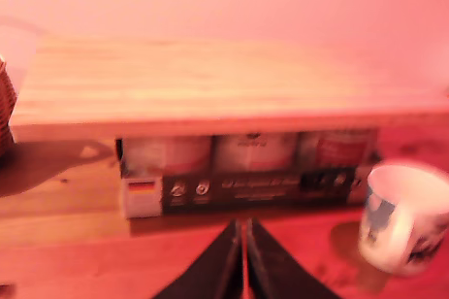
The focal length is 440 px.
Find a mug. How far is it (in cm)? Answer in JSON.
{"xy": [417, 228], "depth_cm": 40.1}
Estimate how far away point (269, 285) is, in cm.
9.1
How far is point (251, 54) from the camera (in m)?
0.584
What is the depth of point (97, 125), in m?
0.369
